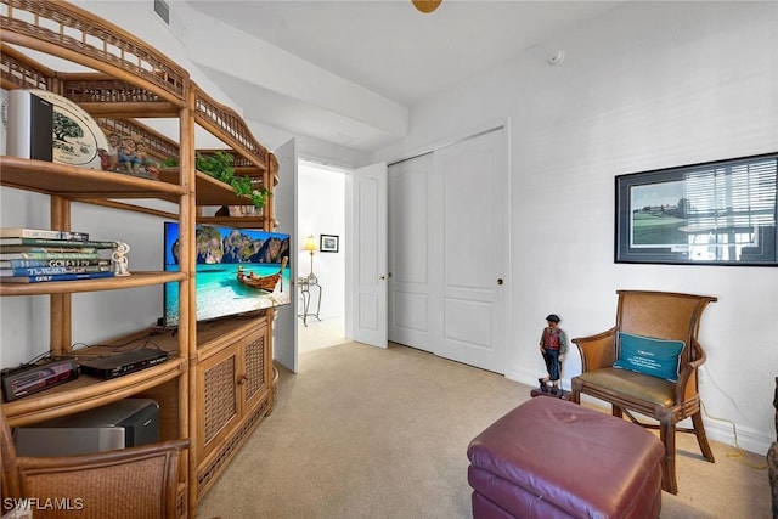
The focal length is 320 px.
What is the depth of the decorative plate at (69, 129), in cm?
117.5
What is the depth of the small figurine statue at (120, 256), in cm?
130.4
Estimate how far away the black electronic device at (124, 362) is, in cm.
130.4
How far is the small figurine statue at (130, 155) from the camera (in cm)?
147.8
